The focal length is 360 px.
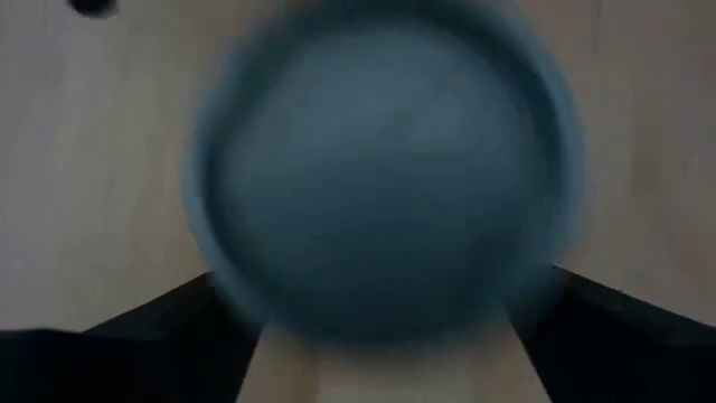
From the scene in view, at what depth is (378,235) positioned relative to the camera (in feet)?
0.305

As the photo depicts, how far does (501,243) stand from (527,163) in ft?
0.070

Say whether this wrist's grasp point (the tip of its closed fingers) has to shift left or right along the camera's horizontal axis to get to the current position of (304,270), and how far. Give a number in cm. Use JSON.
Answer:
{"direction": "left", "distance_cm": 2.4}

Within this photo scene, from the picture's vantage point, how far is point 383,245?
9.3cm

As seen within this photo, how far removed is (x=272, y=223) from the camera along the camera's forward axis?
0.306 feet

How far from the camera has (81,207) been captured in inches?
4.23

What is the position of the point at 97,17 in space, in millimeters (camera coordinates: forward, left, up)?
(110, 81, 58)

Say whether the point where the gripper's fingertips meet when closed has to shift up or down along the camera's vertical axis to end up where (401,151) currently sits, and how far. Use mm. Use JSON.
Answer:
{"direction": "up", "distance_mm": 33}

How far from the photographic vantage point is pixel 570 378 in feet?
0.253

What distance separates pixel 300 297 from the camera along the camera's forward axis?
0.303 ft

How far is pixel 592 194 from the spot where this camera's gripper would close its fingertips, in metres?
0.065

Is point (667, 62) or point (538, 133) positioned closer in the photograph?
point (538, 133)

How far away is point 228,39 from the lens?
4.33 inches

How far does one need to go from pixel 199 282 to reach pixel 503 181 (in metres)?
0.076

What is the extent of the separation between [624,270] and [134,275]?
0.482 feet

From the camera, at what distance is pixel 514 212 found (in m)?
0.093

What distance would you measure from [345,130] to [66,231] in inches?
3.51

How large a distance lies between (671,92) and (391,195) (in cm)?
9.6

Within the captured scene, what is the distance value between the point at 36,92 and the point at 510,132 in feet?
0.454

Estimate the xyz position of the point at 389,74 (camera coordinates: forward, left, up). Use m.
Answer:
(0.094, -0.008, 0.034)

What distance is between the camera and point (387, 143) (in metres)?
0.094

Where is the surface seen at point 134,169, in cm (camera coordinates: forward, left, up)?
(10.8, 6.8, 1.1)

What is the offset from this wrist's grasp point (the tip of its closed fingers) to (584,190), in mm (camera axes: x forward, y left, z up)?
(1, -58, 23)
